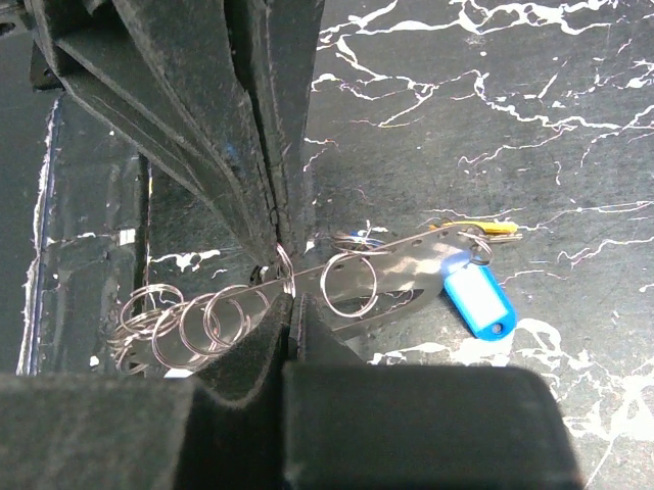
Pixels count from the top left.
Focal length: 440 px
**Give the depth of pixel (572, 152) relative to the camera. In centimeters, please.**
around 23.7 cm

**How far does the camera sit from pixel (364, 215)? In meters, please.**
around 0.245 m

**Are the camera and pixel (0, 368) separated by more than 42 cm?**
no

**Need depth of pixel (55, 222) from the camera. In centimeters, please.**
around 27.5 cm

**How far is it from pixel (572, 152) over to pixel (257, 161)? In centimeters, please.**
around 19.8 cm

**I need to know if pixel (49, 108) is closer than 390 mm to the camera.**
yes

